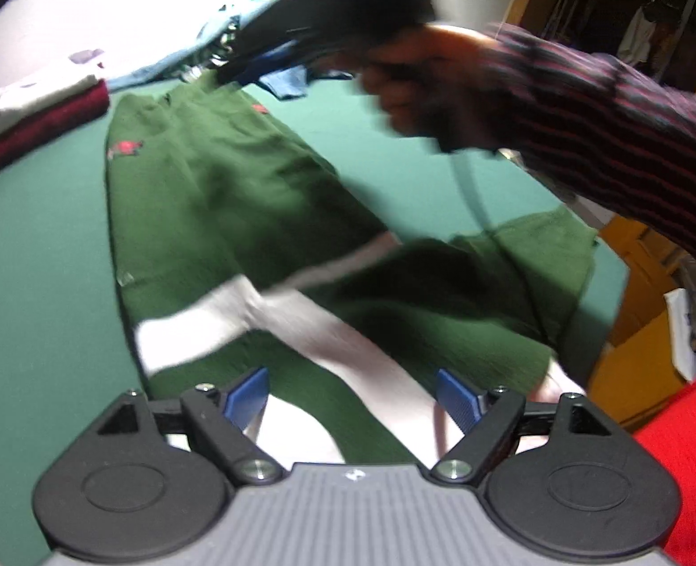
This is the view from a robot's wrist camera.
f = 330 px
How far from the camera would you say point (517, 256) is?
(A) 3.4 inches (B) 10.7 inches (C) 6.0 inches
(B) 10.7 inches
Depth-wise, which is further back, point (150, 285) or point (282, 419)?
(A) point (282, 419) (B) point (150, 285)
(B) point (150, 285)
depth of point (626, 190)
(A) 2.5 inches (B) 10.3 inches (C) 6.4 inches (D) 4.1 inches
(C) 6.4 inches
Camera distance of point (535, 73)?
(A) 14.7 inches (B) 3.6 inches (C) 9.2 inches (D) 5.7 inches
(D) 5.7 inches
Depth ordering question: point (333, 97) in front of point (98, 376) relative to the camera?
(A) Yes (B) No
(B) No
